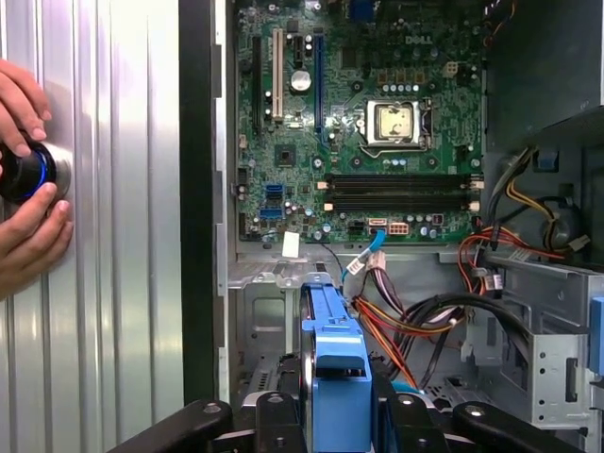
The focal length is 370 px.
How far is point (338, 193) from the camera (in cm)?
37.2
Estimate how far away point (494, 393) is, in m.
0.35
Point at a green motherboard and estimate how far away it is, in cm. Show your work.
Pixel: (360, 96)
Opposite edges: (238, 121), (481, 121)
Span in the image = 481 - 238 = 243 px
True span ~ 24.5 cm
Depth = focal length * true span / span in the image = 370 * 24.5 / 243 = 37.3 cm
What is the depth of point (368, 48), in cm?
37.2
